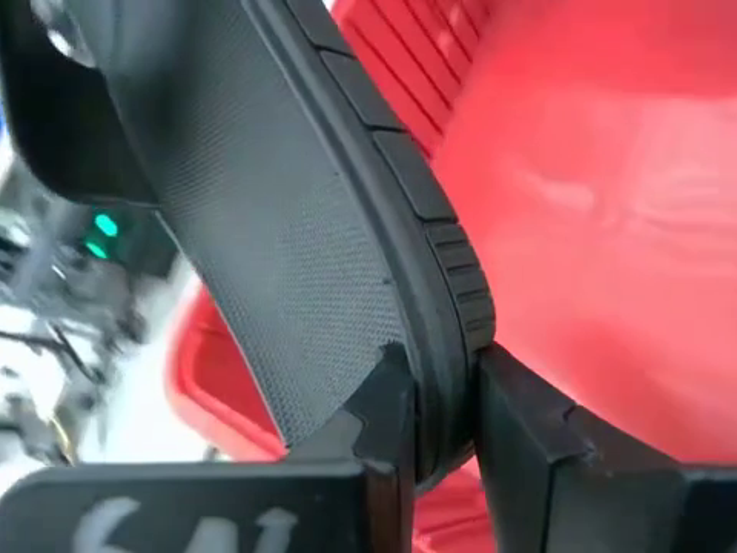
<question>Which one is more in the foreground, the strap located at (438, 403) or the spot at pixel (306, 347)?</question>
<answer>the strap located at (438, 403)</answer>
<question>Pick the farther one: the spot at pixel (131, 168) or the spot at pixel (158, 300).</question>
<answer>the spot at pixel (158, 300)</answer>
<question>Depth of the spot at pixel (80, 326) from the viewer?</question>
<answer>around 2836 mm</answer>
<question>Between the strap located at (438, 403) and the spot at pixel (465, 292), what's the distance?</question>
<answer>around 21 mm</answer>
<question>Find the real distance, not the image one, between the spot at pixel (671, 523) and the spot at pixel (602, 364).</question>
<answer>around 405 mm</answer>
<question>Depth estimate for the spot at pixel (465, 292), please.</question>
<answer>around 94 mm</answer>
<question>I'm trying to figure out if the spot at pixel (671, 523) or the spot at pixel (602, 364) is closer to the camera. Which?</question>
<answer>the spot at pixel (671, 523)</answer>
